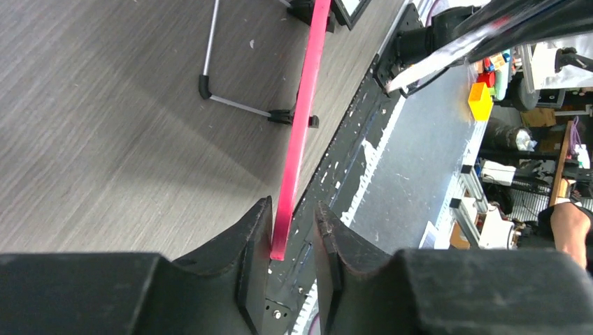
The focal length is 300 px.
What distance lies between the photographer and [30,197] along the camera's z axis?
243 mm

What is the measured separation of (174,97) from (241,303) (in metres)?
0.29

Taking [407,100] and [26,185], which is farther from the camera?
[407,100]

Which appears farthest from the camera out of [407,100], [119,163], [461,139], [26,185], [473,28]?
[461,139]

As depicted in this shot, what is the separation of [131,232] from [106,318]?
1.006ft

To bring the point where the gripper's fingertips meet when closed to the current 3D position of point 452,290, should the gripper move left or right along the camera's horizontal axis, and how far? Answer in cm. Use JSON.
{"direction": "right", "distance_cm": 1.9}

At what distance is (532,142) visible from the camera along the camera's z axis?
9.727ft

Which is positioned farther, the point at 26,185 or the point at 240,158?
the point at 240,158

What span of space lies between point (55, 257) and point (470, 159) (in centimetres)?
102.5

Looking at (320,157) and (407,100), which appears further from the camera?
(407,100)

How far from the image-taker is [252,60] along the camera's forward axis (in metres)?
0.37

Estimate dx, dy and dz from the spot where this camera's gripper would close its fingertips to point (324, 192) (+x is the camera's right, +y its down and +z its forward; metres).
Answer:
(0.047, 0.020, 0.334)

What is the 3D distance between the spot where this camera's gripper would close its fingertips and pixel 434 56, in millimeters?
117

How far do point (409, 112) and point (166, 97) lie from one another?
50.5 cm

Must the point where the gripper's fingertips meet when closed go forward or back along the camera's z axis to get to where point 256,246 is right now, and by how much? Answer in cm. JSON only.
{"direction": "back", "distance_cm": 5.3}

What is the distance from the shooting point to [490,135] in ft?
10.00

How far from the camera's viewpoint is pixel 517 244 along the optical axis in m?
1.01

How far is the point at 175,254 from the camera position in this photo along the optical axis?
12.95 inches

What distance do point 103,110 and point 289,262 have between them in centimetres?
30.8

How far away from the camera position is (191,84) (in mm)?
323

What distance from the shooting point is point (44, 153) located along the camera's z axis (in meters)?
0.25

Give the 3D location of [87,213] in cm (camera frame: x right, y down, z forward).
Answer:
(-18.8, 4.0, 27.0)

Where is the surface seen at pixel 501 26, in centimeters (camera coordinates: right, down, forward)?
(10.8, -7.5, 15.8)

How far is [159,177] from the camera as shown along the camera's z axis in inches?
12.19

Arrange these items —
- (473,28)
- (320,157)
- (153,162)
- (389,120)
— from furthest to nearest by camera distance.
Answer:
(389,120), (320,157), (153,162), (473,28)

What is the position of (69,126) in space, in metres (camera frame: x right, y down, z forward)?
(-0.194, -0.037, 0.255)

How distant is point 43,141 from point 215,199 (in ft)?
0.55
